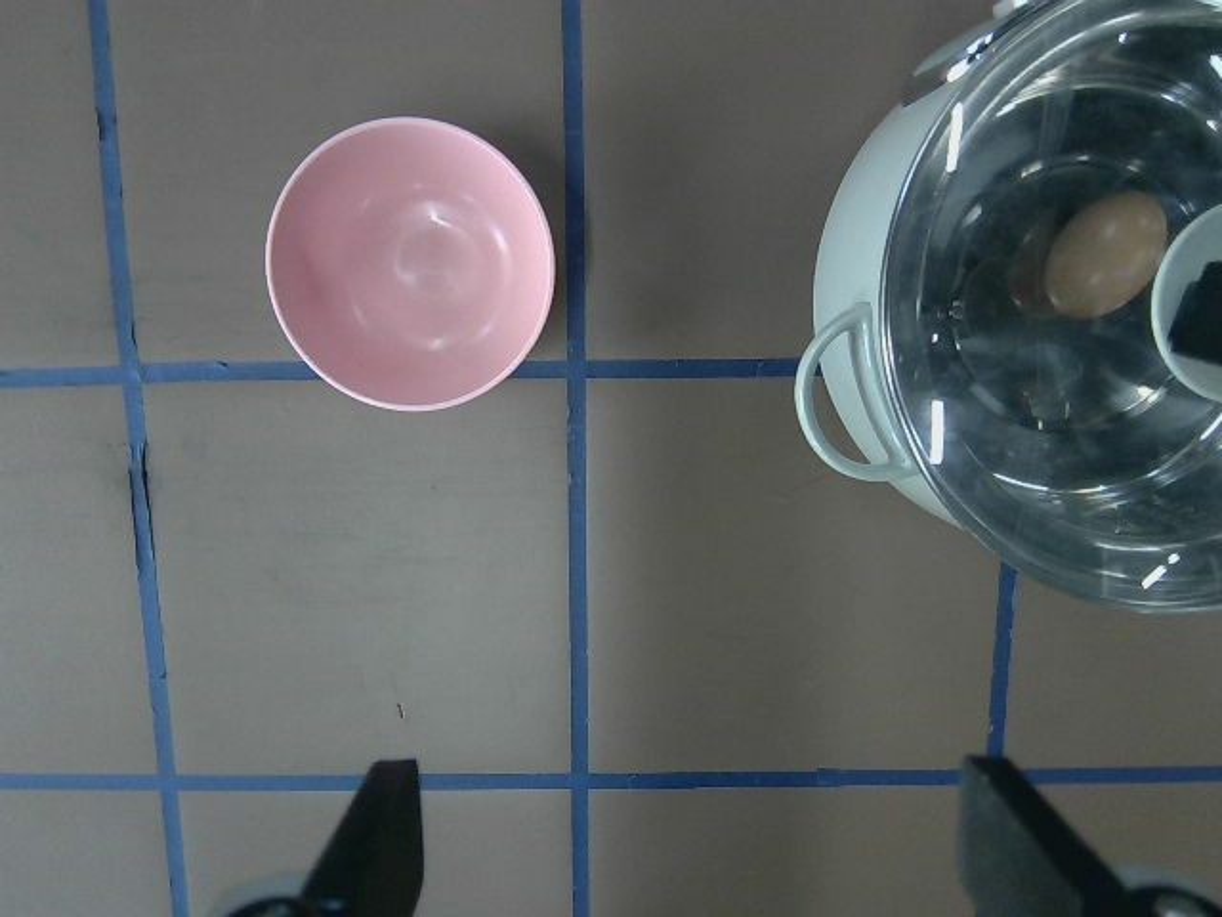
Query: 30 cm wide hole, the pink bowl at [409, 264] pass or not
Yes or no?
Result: Yes
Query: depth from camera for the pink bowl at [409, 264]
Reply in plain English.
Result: From the lens, the pink bowl at [409, 264] is about 45.7 cm away.
